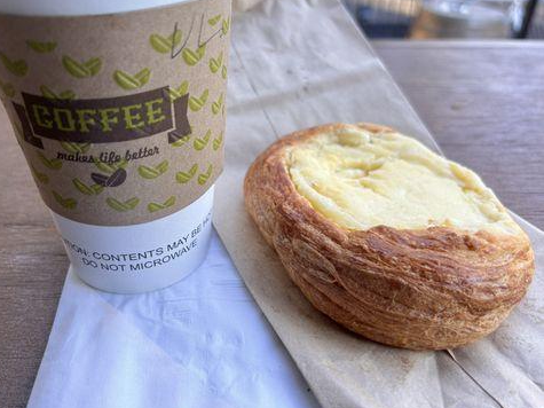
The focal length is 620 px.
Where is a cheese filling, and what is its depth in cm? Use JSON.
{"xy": [392, 185], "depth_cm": 25.1}
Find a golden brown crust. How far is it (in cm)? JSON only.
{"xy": [388, 264], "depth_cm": 21.5}
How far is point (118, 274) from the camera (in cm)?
22.8
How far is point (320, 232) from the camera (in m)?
0.23
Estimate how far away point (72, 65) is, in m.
0.18
